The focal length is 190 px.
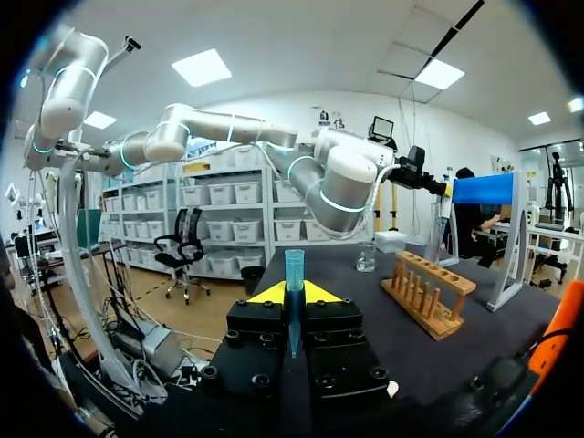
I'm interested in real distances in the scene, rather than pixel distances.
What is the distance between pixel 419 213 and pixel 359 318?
2.990 m

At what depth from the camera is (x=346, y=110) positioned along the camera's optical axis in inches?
96.56

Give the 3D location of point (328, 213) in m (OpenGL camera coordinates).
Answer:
(0.066, -0.001, -0.384)

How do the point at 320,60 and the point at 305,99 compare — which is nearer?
the point at 320,60

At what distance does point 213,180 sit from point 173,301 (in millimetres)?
1675

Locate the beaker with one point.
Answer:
(365,257)

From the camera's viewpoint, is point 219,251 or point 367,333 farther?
point 219,251

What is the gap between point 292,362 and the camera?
205mm

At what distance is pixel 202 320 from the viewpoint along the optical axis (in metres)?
1.322

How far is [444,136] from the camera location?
2395mm

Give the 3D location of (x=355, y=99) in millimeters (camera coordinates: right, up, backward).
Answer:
(892, 1700, -2435)

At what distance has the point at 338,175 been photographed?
0.350 m

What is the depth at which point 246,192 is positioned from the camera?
205.4 centimetres

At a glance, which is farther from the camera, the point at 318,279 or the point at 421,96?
the point at 421,96

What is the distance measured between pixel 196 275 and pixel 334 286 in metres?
2.268

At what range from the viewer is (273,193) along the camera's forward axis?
212.5 centimetres

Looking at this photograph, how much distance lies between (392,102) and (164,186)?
3540 mm

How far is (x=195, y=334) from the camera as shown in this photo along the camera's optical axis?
1.115 meters
